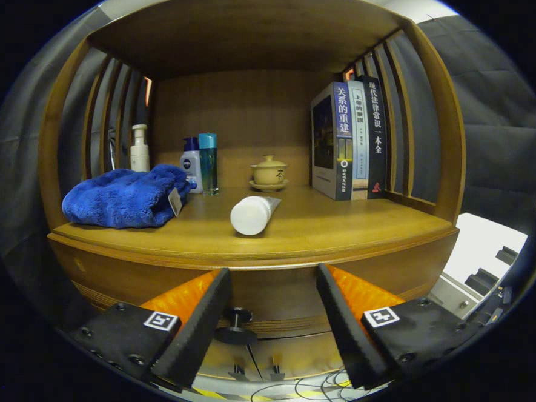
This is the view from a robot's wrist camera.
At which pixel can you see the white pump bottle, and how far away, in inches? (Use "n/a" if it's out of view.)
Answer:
x=140, y=148, 14.8 in
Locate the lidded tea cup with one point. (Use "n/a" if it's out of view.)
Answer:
x=270, y=173
